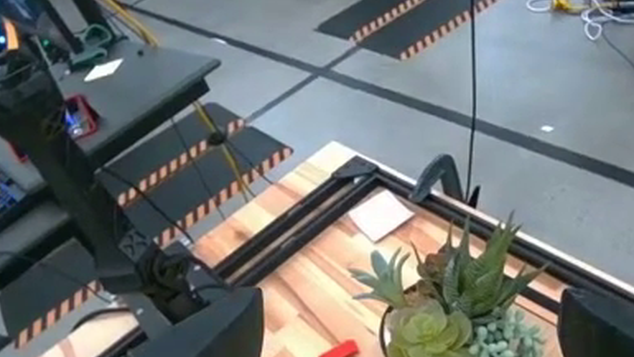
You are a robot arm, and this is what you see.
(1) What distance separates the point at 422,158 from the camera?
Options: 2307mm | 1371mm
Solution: 2307mm
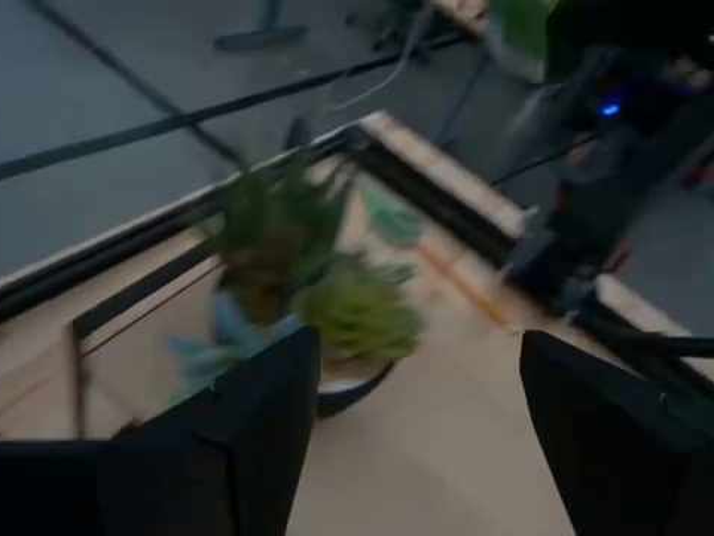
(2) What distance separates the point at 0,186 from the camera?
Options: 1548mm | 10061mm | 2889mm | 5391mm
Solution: 1548mm
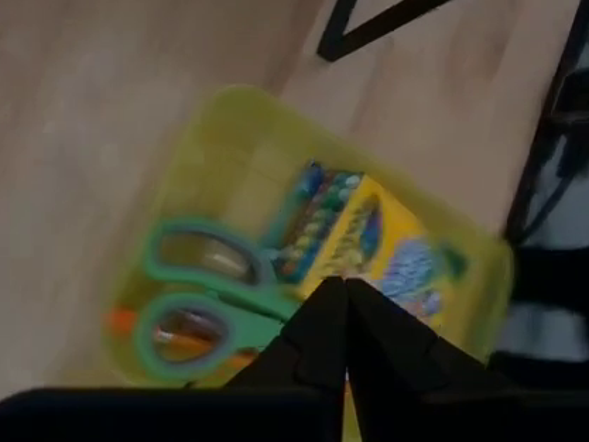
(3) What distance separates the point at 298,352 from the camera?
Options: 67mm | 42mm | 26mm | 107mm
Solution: 67mm
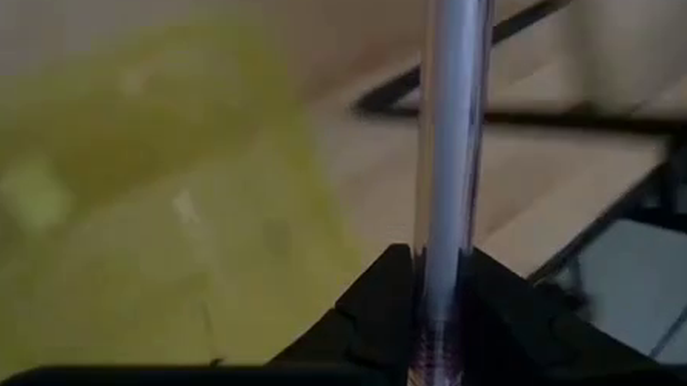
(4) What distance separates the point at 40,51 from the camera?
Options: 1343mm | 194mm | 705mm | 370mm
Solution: 194mm
